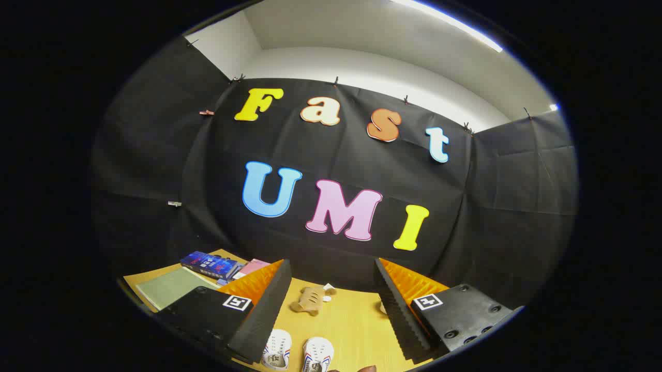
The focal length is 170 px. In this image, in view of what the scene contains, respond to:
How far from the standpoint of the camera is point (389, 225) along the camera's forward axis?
0.901m

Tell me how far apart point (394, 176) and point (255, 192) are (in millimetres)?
814

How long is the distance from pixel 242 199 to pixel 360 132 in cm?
84.9

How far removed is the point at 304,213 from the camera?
90.3cm

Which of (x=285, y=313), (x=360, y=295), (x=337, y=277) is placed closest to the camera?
(x=285, y=313)

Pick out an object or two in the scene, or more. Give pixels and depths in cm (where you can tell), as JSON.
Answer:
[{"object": "blue book", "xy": [209, 264], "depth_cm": 55.8}, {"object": "brown stuffed toy", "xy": [310, 300], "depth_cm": 54.0}, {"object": "person", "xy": [367, 370]}, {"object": "pink book", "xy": [252, 267]}, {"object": "wooden table", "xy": [351, 320]}, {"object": "green sheet", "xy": [170, 287]}]

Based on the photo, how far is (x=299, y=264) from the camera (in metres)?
0.878

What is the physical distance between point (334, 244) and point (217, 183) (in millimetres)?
878

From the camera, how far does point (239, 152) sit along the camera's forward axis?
94.7cm

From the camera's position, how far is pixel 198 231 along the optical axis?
35.08 inches

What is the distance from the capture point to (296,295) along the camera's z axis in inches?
24.72

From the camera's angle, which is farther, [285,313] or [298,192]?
[298,192]

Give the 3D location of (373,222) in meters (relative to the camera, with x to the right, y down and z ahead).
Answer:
(0.205, 0.187, 0.900)

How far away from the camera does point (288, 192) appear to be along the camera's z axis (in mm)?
916

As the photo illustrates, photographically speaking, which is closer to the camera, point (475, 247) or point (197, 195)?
point (475, 247)

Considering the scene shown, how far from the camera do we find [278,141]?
0.946 m

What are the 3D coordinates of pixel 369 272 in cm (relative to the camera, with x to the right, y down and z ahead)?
(19.3, 52.9, 86.7)

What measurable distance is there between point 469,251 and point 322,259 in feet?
3.188
